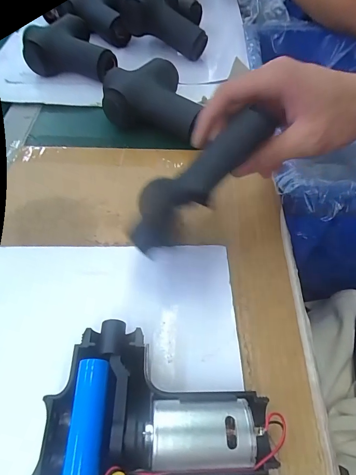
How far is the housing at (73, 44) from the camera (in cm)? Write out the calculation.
Edge pixels: (23, 57), (116, 57)
Physical size ≈ 13.3 cm
Size in the image = 116 - 23 = 93 px
Focal length ≈ 310 px
Depth = focal length × physical size / size in the image = 310 × 13.3 / 93 = 44.3 cm
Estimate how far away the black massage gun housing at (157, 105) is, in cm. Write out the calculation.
Edge pixels: (102, 106), (201, 107)
Physical size ≈ 12.5 cm
Size in the image = √((201 - 102)² + (107 - 106)²) = 99 px
Depth = focal length × physical size / size in the image = 310 × 12.5 / 99 = 39.1 cm
